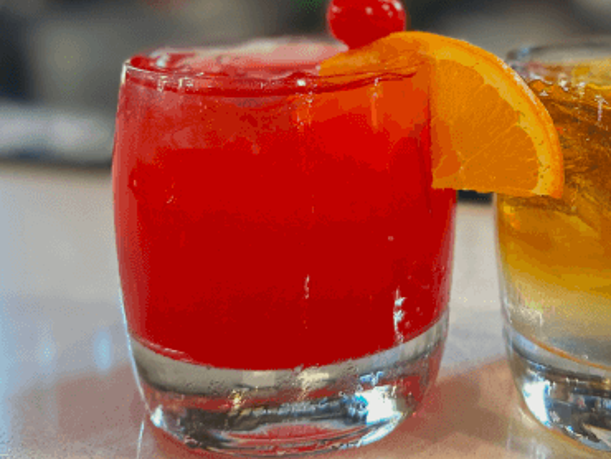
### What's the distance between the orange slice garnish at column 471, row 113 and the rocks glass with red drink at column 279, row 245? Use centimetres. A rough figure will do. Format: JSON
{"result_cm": 5}

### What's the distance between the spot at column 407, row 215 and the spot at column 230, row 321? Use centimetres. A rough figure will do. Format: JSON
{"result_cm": 5}

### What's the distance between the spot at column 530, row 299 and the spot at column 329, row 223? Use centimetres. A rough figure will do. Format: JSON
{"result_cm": 5}

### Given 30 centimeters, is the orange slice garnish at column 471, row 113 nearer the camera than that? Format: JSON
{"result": false}

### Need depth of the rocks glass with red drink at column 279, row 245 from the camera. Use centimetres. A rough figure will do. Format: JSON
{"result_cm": 39}

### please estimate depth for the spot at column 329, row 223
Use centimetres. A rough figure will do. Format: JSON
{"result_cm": 39}

